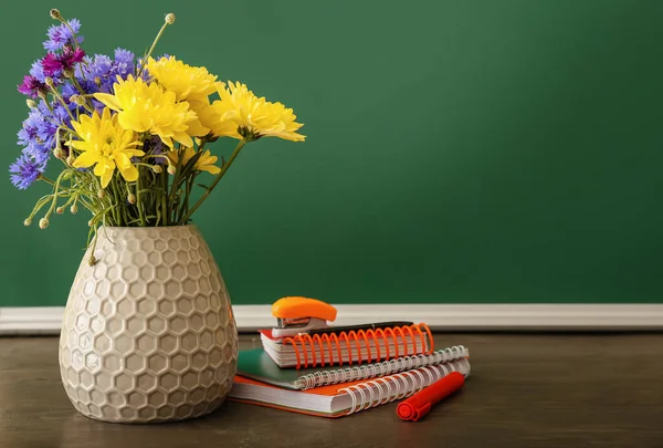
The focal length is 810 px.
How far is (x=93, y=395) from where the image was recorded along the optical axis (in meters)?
0.96

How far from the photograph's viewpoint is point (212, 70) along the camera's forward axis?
5.69 ft

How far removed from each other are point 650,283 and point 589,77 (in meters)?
0.47

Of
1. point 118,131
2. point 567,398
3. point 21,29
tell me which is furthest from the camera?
point 21,29

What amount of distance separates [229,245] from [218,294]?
0.73 meters

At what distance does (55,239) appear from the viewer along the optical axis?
5.68ft

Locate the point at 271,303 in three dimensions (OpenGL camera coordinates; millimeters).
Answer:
(-131, -173, -1752)

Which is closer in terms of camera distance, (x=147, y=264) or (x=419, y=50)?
(x=147, y=264)

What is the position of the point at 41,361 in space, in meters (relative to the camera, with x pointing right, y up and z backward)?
(-0.52, -0.24, -1.44)

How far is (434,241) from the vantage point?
1.76m

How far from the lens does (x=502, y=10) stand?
173 centimetres

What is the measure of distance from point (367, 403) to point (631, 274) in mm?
938

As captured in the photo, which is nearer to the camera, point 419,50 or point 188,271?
point 188,271

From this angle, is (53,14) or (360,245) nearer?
(53,14)

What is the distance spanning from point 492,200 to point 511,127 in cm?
16

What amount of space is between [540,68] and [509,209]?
0.31 m

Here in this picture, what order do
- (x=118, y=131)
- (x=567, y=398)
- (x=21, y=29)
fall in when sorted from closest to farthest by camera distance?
(x=118, y=131) → (x=567, y=398) → (x=21, y=29)

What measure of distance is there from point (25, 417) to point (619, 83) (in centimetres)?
136

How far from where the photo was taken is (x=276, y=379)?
1.06 m

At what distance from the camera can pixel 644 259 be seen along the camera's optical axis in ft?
5.79

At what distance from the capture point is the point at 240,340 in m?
1.65

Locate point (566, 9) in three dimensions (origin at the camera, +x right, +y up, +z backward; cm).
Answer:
(50, 46, -174)

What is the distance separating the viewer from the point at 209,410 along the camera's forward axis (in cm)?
103
